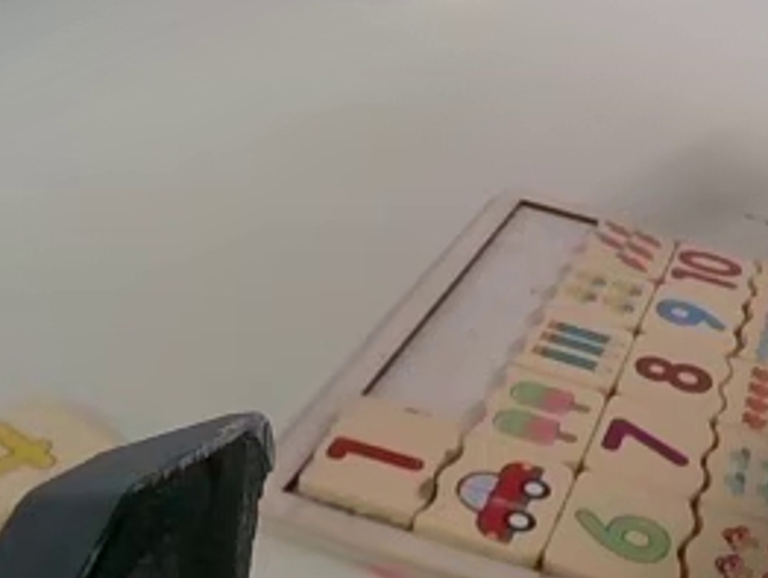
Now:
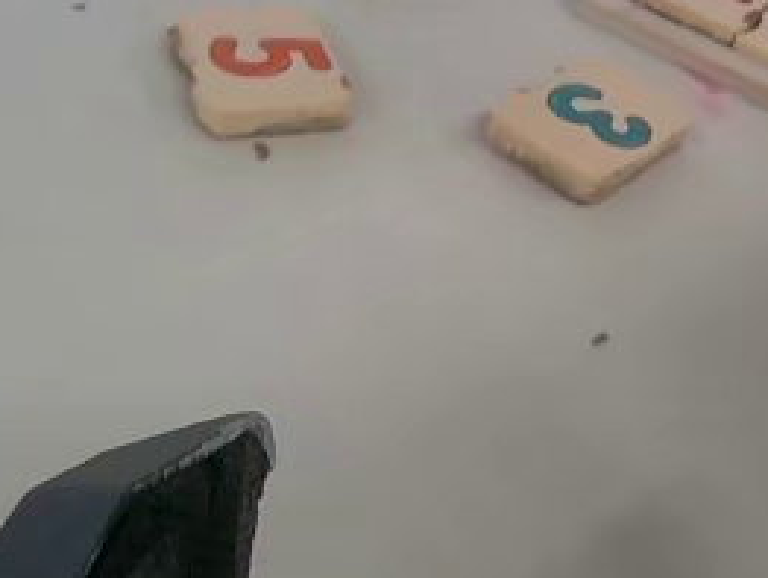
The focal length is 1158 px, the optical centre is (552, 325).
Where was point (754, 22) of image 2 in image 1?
[431, 492]
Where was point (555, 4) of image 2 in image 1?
hidden
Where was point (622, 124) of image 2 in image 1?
out of view
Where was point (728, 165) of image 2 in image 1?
out of view
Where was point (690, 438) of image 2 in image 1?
out of view
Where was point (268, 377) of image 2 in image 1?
out of view
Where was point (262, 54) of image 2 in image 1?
out of view
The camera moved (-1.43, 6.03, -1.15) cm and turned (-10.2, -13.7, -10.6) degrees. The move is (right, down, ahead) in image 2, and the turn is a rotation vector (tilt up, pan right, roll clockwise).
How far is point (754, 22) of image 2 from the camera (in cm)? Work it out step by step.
Same point in image 1: (431, 492)
Lens distortion: small
Corrected for the turn = (431, 492) rotated by (10.2, 13.7, 10.6) degrees = (699, 286)
Disparity in y = 286 − 22 = 264 px
Pixels from centre = 286 − 325 = -39 px
Depth = (focal length × move down − pixels from centre × move ahead) ÷ disparity = (1158 × 6.03 − (-39) × (-1.15)) ÷ 264 = (6982.74 − 44.85) ÷ 264 = 6937.89 ÷ 264 = 26.3 cm
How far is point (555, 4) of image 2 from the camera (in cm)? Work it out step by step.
Same point in image 1: hidden, so can't triangulate
Estimated depth ≈ 25.6 cm
